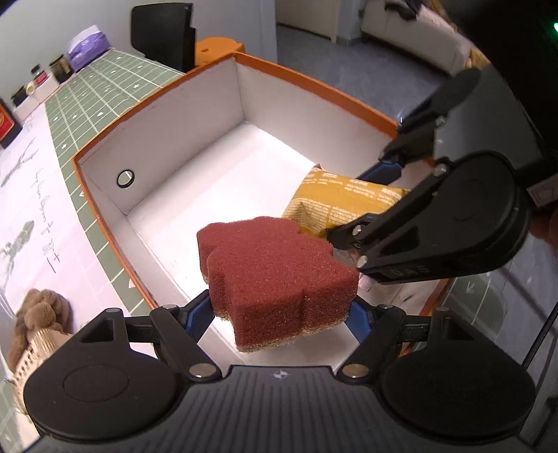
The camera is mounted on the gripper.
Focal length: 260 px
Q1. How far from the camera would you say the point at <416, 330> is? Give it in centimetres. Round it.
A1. around 9 cm

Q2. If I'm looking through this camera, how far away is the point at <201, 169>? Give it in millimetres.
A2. around 306 mm

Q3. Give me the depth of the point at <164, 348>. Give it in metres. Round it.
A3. around 0.08 m

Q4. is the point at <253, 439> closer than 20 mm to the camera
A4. no

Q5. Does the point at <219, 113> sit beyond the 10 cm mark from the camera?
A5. yes

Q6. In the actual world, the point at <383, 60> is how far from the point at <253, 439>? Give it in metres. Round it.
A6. around 2.49 m

